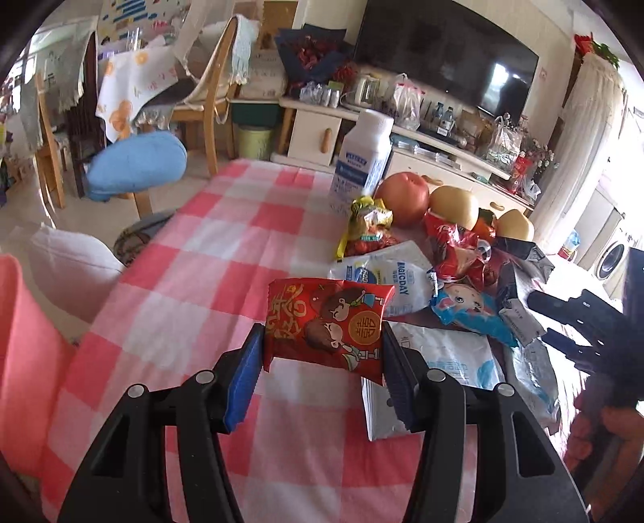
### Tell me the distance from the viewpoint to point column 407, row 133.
113.6 centimetres

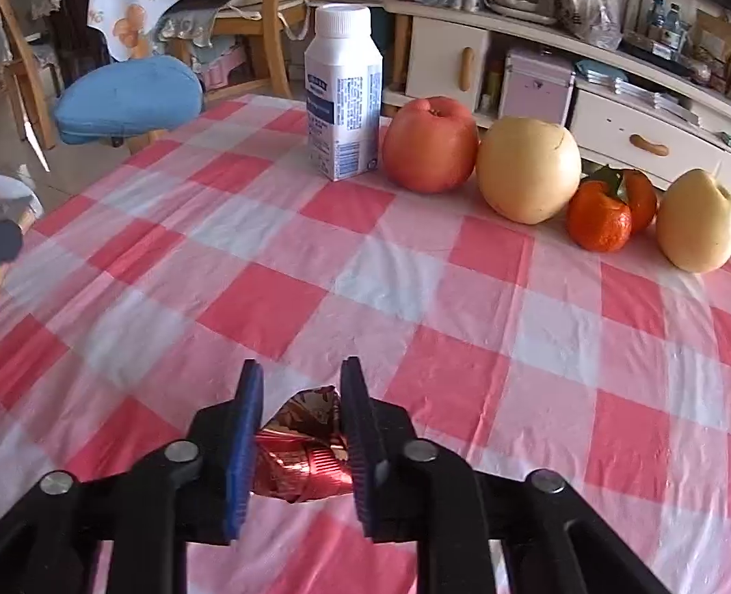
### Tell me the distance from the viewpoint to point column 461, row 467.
7.8 centimetres

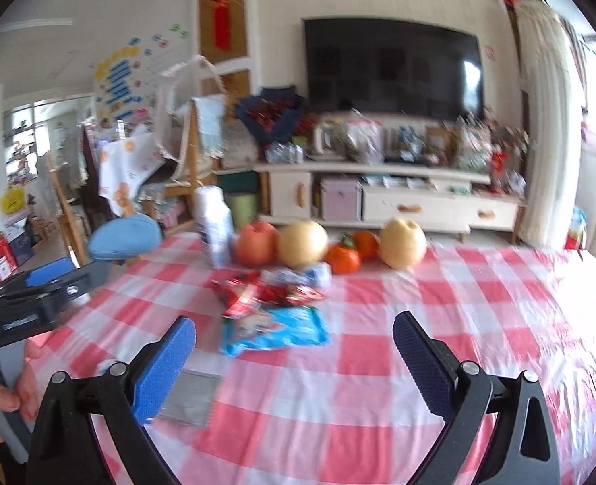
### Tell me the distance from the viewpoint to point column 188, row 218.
193.9 centimetres

